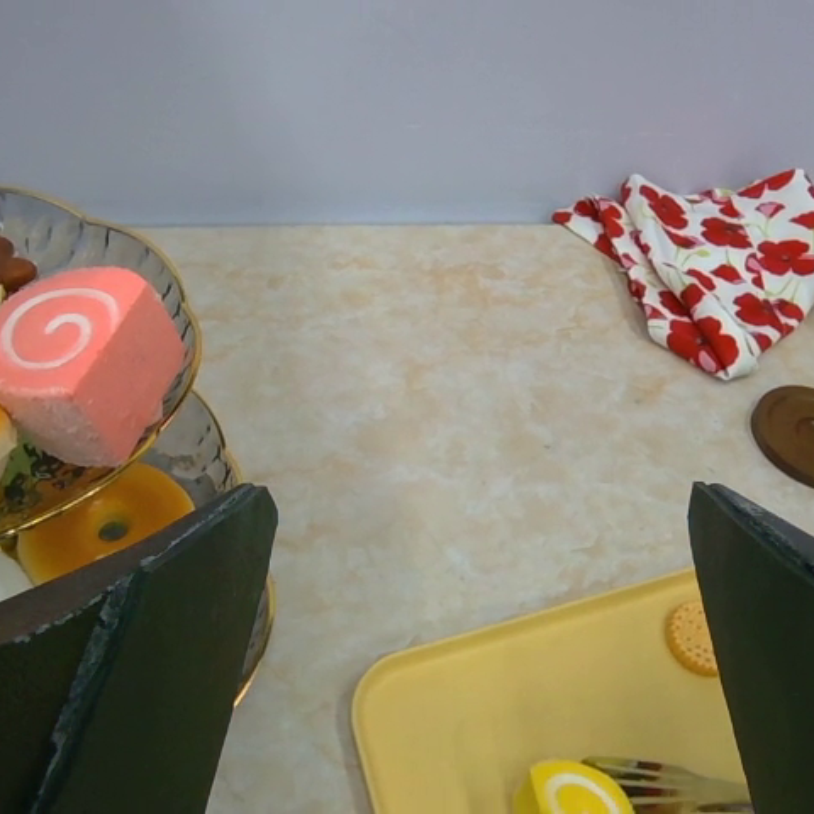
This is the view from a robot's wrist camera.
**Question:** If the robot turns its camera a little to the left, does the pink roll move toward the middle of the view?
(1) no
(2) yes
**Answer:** (2) yes

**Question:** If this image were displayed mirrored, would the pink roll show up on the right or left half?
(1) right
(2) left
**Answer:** (1) right

